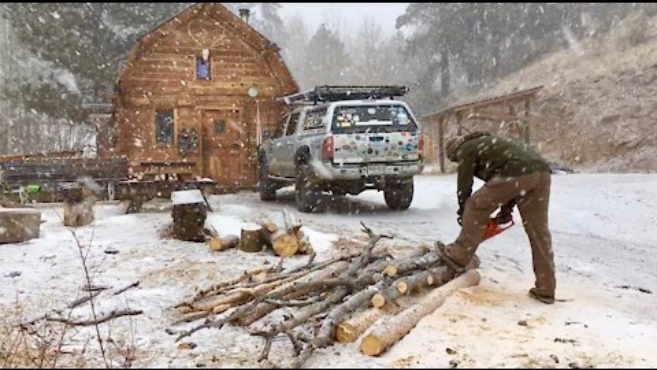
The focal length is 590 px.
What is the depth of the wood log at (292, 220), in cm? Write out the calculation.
Endpoints: (282, 211), (300, 229)
True size ≈ 34.5 cm
Size in pixels = √((300 - 282)² + (229 - 211)²) = 25 px
Distance from the camera = focal length × true size / size in pixels = 590 × 34.5 / 25 = 814.2 cm
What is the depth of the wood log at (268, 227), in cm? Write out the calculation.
Endpoints: (259, 224), (277, 224)
True size ≈ 23.0 cm
Size in pixels = 277 - 259 = 18 px
Distance from the camera = focal length × true size / size in pixels = 590 × 23.0 / 18 = 753.9 cm
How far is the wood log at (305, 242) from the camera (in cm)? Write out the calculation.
Endpoints: (298, 226), (308, 254)
True size ≈ 37.6 cm
Size in pixels = √((308 - 298)² + (254 - 226)²) = 30 px
Distance from the camera = focal length × true size / size in pixels = 590 × 37.6 / 30 = 739.5 cm
